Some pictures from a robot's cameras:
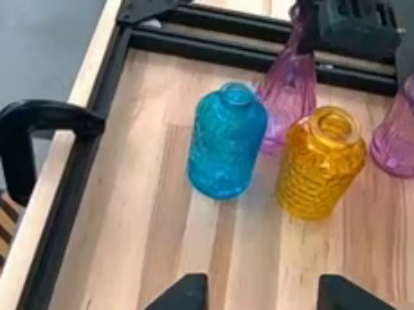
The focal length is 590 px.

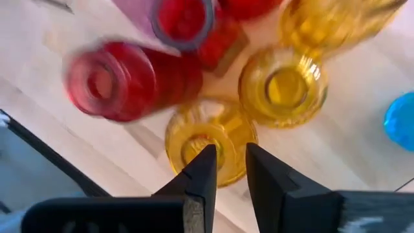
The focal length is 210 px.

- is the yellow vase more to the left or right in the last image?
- Right
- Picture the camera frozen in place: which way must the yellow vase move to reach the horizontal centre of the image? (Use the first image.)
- Left
